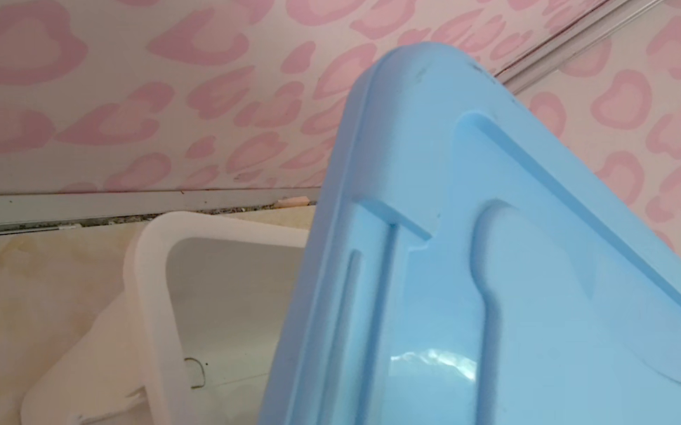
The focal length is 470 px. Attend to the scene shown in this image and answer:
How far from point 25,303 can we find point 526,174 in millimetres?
320

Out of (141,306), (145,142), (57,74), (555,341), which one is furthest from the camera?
(145,142)

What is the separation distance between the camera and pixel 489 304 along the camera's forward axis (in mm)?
130

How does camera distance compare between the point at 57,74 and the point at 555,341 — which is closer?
the point at 555,341

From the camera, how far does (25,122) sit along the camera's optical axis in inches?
12.22

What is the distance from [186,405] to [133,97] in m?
0.234

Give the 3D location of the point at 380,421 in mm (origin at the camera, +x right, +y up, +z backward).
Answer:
(9, -44, -99)

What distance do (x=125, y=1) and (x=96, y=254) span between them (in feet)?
0.615

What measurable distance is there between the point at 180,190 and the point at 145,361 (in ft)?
1.144

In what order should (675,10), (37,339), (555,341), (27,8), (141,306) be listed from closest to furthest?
(555,341), (141,306), (27,8), (37,339), (675,10)

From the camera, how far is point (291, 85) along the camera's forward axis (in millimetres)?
431

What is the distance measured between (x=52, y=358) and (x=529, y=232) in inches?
12.32

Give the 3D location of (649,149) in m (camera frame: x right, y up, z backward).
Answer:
(0.414, 0.076, -0.617)

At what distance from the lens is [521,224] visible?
0.147 metres

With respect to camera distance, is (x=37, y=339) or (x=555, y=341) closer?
(x=555, y=341)

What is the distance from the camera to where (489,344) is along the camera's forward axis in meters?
0.126

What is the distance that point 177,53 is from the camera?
0.324 m

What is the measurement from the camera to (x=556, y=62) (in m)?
0.647

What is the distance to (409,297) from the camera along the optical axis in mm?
113

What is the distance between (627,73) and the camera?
24.60 inches

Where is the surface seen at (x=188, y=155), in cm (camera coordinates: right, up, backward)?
(-13.9, 4.6, -45.4)

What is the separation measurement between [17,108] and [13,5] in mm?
76

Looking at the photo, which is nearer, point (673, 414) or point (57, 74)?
point (673, 414)
